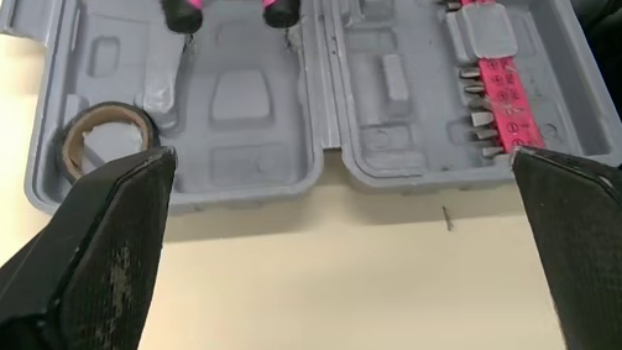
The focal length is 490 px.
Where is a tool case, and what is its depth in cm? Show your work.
Location: (250, 98)
Endpoints: (46, 49), (572, 8)
Size in pixels = sqrt((572 - 46)^2 + (49 - 8)^2) = 528 px
True size: about 25.2 cm
Depth = focal length * true size / size in pixels = 490 * 25.2 / 528 = 23.4 cm
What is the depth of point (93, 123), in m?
0.216
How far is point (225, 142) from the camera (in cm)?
21.6
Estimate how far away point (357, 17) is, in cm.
24.4
